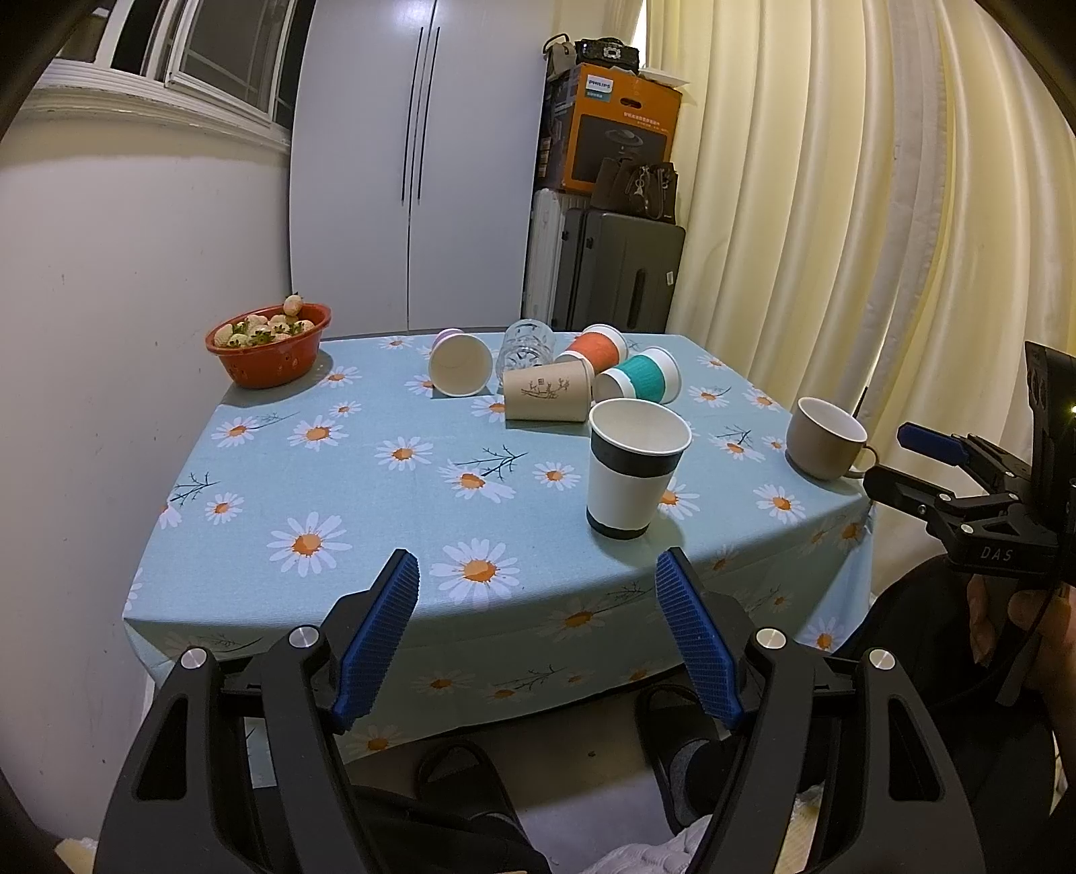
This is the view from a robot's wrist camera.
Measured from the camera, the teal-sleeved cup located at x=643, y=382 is 460 mm away.
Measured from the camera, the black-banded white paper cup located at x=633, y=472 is 275 mm away.
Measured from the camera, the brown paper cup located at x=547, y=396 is 422 mm away.
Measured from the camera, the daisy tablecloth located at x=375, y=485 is 339 mm away.
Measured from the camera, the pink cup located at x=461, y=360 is 464 mm away.
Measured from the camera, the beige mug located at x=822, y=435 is 385 mm away.
